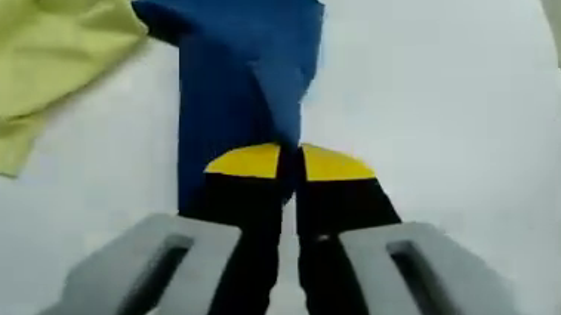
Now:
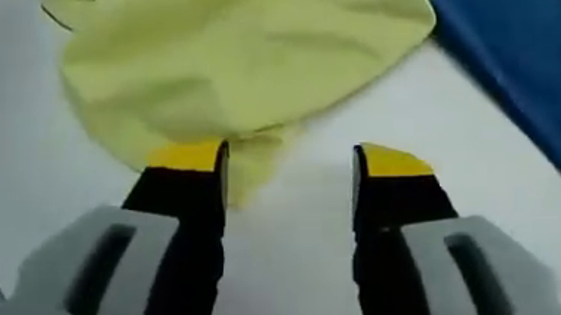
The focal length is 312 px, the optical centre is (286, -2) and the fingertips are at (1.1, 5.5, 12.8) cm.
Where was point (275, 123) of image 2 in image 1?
[25, 113]
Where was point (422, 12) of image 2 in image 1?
[130, 25]
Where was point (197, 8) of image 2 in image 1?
out of view
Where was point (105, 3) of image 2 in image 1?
out of view
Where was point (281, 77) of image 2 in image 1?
[34, 81]
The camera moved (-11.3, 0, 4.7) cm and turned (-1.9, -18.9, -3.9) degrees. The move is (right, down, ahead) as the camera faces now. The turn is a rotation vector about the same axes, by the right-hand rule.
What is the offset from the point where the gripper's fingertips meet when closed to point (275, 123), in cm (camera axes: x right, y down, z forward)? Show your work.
In image 1: (25, 113)
Lens distortion: too large to triangulate
Estimated depth ≈ 14.1 cm
Right of the camera ≈ -0.5 cm
Down from the camera ≈ 6.0 cm
Offset = (right, down, depth) - fingertips = (-0.5, 6.0, 14.1) - (1.1, 5.5, 12.8) = (-1.6, 0.5, 1.3) cm
Between the fingers? maybe
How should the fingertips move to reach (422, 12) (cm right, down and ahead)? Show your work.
In image 1: (130, 25)
Lens distortion: too large to triangulate
Estimated depth ≈ 16.6 cm
Right of the camera ≈ 7.8 cm
Down from the camera ≈ 0.8 cm
Offset = (right, down, depth) - fingertips = (7.8, 0.8, 16.6) - (1.1, 5.5, 12.8) = (6.7, -4.7, 3.8) cm
Between the fingers? no
